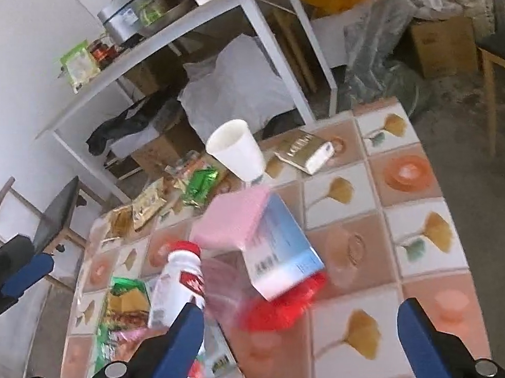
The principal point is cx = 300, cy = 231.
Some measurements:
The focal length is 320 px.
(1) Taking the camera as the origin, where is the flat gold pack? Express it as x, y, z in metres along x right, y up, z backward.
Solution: [0.014, 0.107, -0.445]
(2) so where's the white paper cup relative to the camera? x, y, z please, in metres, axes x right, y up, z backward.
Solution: [-0.087, 0.114, -0.445]
